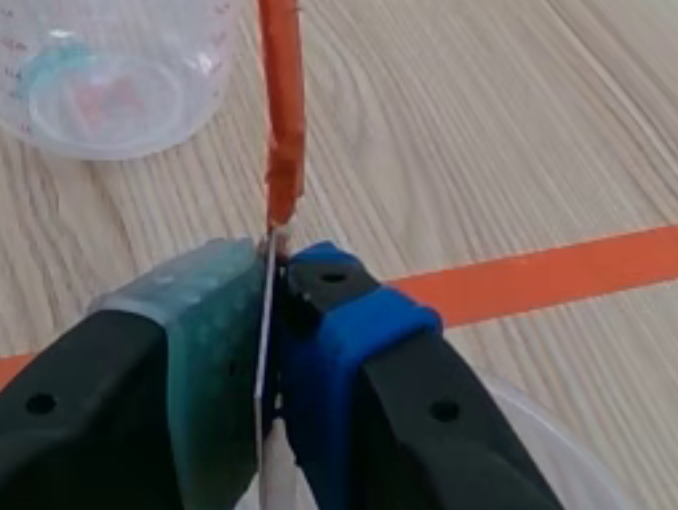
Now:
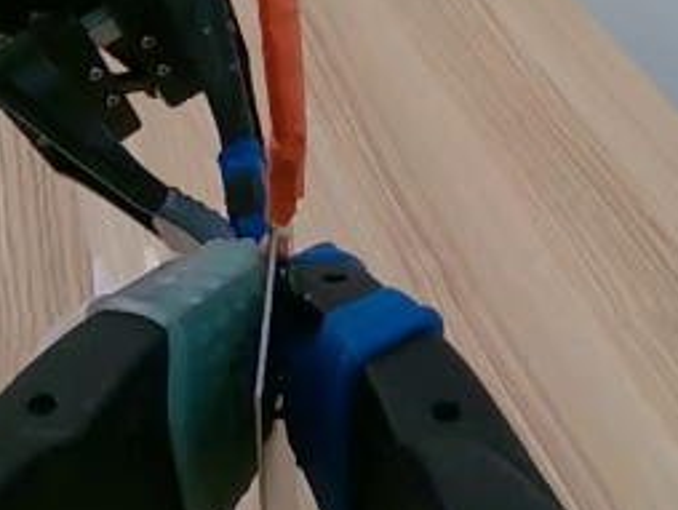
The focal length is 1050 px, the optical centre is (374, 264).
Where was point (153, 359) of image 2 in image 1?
on the gripper
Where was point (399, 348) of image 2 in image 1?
on the gripper
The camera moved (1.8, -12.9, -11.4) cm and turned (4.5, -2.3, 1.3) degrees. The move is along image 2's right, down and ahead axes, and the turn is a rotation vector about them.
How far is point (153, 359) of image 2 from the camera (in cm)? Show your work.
Same point in image 1: it moves with the camera, so can't triangulate
Estimated depth ≈ 9.6 cm
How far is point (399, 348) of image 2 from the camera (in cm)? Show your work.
Same point in image 1: it moves with the camera, so can't triangulate
Estimated depth ≈ 10.0 cm
